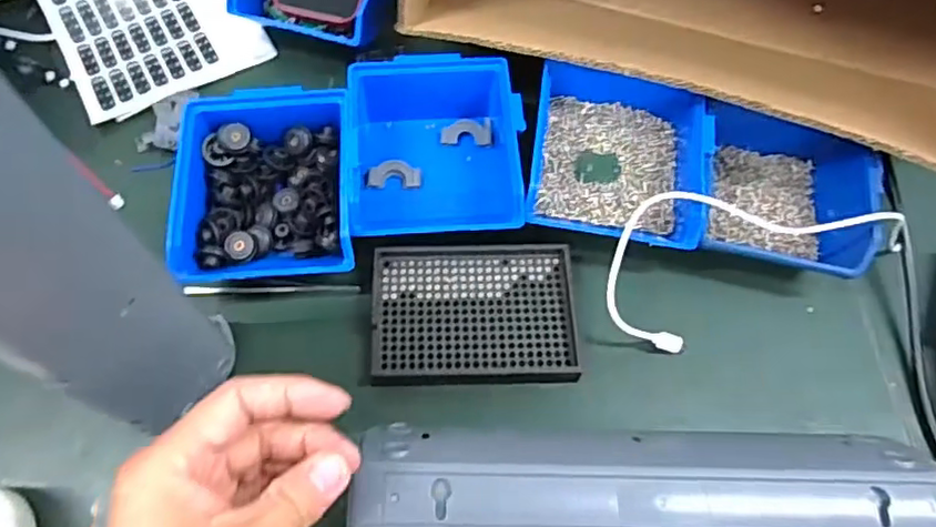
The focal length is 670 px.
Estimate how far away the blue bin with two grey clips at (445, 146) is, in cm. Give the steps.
Edge pixels: (434, 55), (434, 234)
Real size ~ 13.2 cm
Size in pixels = 234 - 55 = 179 px
Distance from the camera = focal length * real size / size in pixels = 670 * 13.2 / 179 = 49.4 cm
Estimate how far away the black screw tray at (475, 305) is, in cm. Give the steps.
Edge pixels: (370, 319), (575, 316)
Real size ~ 13.8 cm
Size in pixels = sqrt((575 - 370)**2 + (319 - 316)**2) = 205 px
Distance from the camera = focal length * real size / size in pixels = 670 * 13.8 / 205 = 45.1 cm
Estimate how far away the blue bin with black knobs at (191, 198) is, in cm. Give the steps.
Edge pixels: (259, 89), (259, 280)
Real size ~ 13.6 cm
Size in pixels = 280 - 89 = 191 px
Distance from the camera = focal length * real size / size in pixels = 670 * 13.6 / 191 = 47.7 cm
